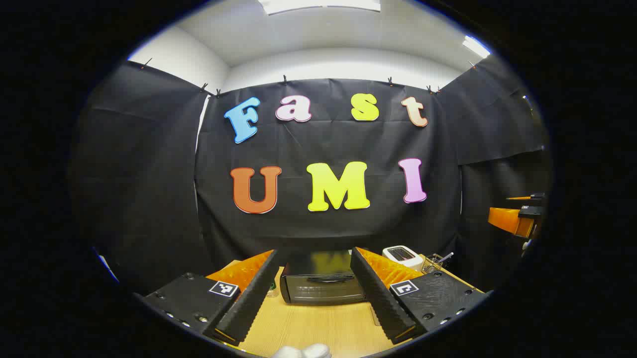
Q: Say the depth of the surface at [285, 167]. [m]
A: ~0.854 m.
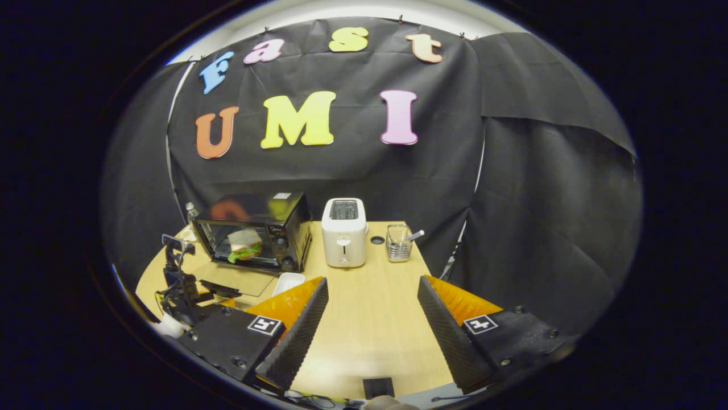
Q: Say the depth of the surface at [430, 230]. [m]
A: ~0.984 m.
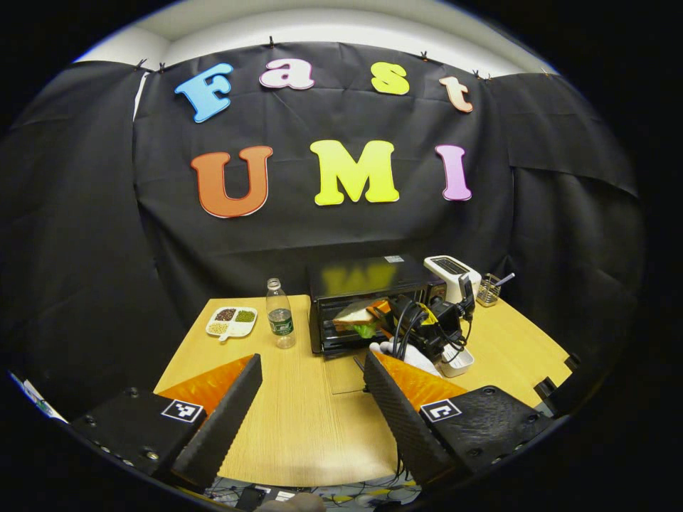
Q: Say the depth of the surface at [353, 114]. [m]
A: ~0.741 m.
